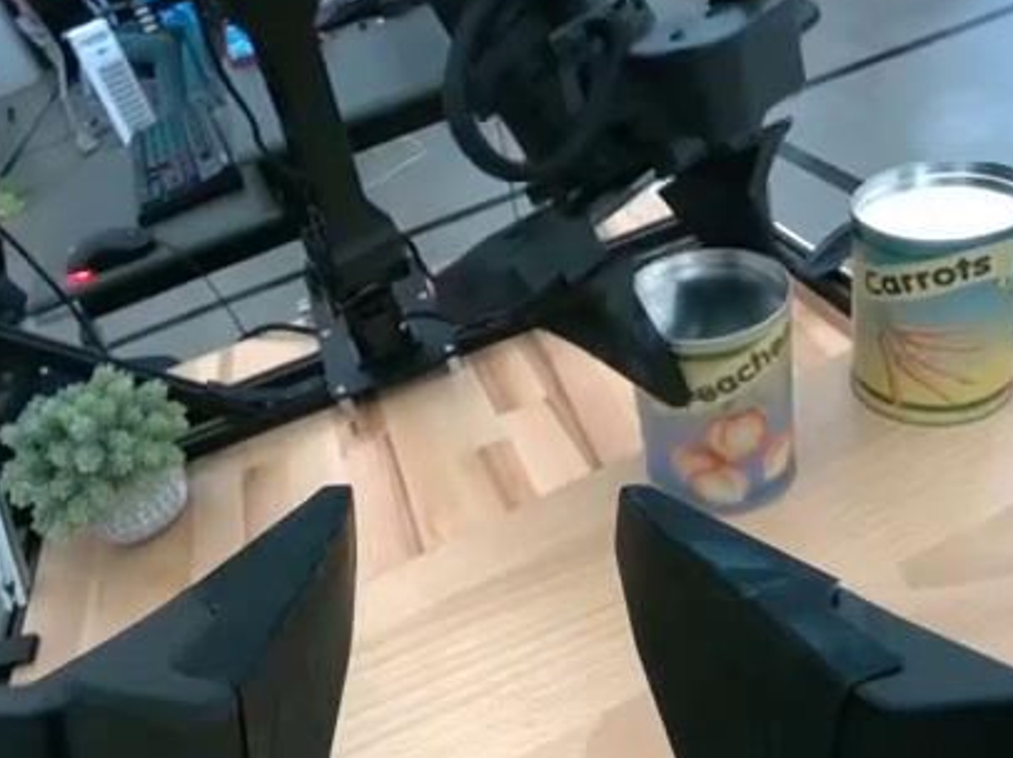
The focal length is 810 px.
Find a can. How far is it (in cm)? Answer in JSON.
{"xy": [944, 213], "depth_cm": 32.7}
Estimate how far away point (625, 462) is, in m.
0.410
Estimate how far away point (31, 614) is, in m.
0.672
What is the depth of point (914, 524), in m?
0.334
